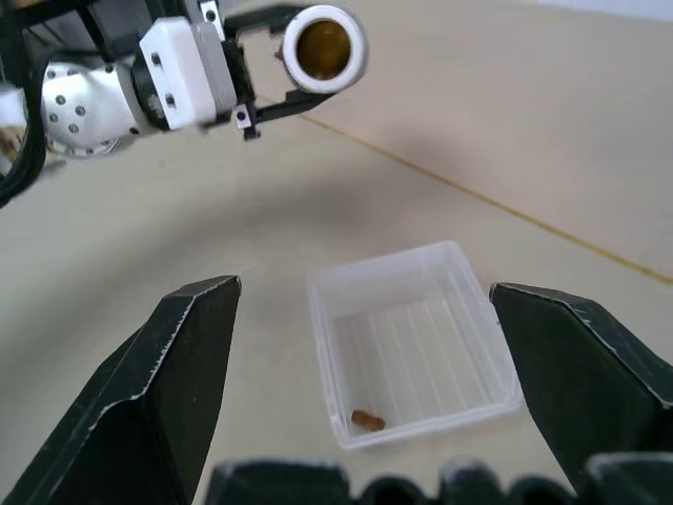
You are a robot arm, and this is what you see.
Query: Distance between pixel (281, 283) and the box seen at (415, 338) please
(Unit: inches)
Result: 4.1 inches
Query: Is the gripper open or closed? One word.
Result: Open
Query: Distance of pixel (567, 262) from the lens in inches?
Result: 11.5 inches
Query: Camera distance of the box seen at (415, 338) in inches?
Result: 10.6 inches
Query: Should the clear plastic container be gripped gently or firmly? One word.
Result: Gently
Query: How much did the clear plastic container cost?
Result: I can't tell its price from the photo.
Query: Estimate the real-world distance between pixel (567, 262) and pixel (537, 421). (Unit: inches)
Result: 9.6 inches
